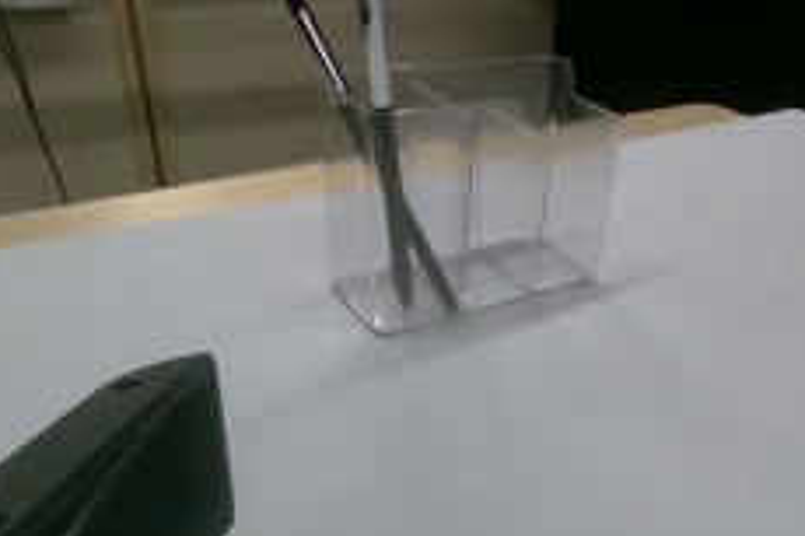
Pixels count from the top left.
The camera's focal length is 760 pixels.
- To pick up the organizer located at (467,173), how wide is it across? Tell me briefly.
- roughly 13.3 cm
